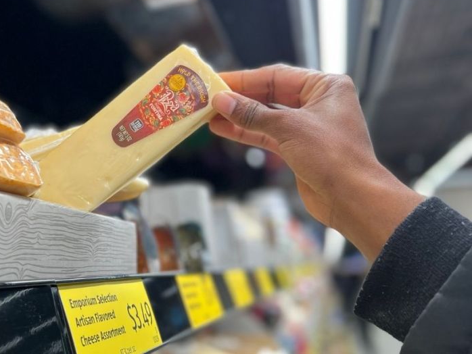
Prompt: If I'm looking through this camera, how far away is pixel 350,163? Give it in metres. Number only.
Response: 0.875

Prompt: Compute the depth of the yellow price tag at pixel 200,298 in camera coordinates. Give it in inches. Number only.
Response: 42.6

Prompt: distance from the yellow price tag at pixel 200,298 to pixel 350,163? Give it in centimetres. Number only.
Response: 28.6

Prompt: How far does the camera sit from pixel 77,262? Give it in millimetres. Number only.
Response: 792

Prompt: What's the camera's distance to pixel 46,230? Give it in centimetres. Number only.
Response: 74.1

